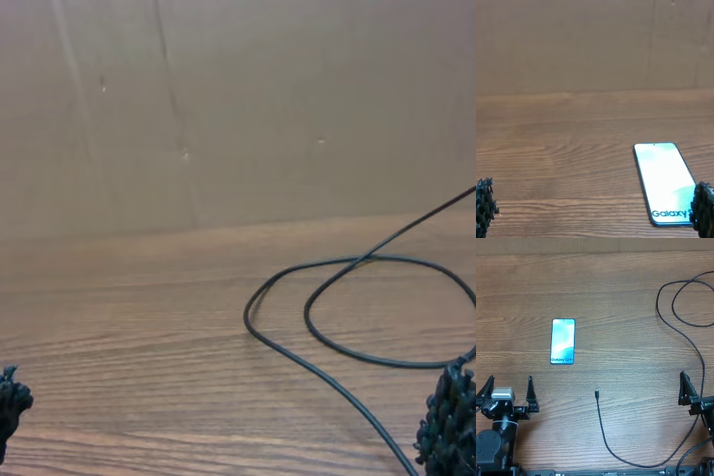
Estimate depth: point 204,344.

40.7 cm.

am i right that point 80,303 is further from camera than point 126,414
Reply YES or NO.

YES.

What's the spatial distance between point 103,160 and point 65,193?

9.1 cm.

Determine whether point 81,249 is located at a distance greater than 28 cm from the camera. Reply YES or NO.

YES.

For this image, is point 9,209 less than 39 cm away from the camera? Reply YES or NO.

NO.

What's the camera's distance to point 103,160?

63.4 cm.

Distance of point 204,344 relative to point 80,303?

18.9 cm.

